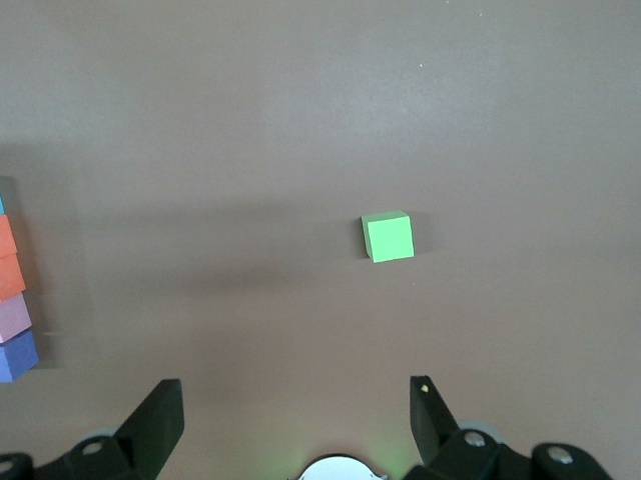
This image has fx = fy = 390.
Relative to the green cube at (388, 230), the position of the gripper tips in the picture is lower.
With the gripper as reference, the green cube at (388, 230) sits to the right.
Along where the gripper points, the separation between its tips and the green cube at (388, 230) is 383 mm.
